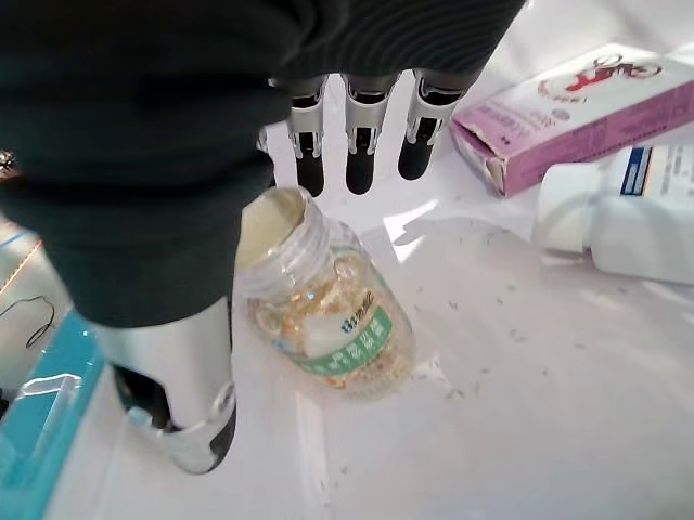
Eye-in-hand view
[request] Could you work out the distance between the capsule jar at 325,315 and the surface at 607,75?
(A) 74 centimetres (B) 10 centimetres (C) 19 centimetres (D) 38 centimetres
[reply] C
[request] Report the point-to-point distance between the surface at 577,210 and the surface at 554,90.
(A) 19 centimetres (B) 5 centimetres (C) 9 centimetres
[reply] C
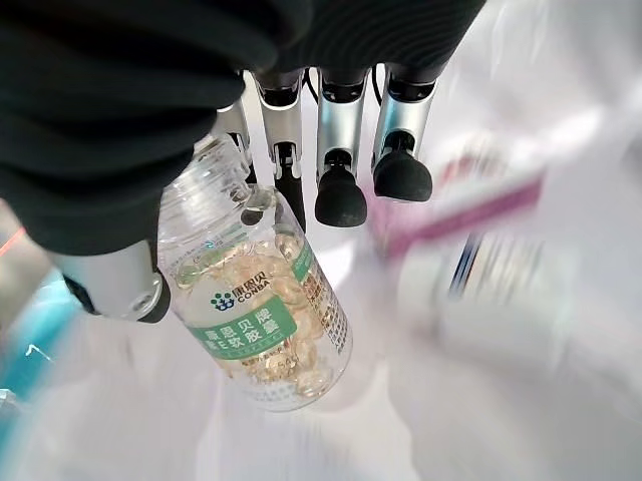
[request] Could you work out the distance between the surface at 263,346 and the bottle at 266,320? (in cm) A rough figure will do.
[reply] 1 centimetre
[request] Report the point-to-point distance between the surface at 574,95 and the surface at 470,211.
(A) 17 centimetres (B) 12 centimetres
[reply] B
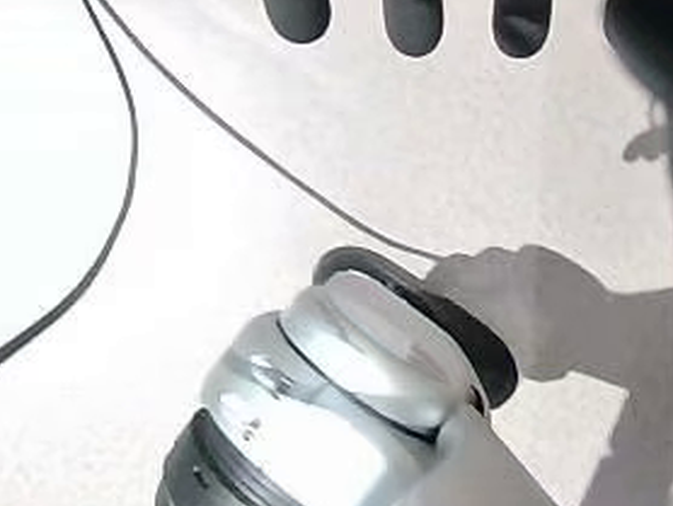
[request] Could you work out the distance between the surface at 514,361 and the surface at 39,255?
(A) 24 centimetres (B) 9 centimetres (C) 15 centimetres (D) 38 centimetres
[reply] D
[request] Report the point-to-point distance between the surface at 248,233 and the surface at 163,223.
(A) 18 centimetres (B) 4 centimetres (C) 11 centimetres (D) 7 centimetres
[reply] D
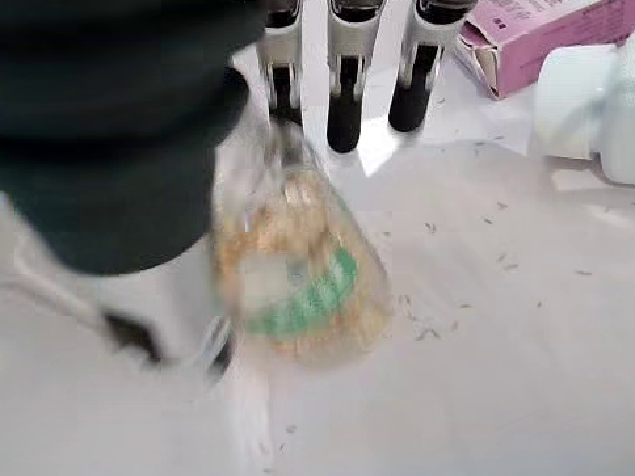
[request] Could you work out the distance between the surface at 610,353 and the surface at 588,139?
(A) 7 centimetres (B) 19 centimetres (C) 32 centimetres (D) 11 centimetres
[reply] A
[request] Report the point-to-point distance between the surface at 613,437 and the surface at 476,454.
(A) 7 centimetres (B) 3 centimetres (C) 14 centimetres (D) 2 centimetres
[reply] B
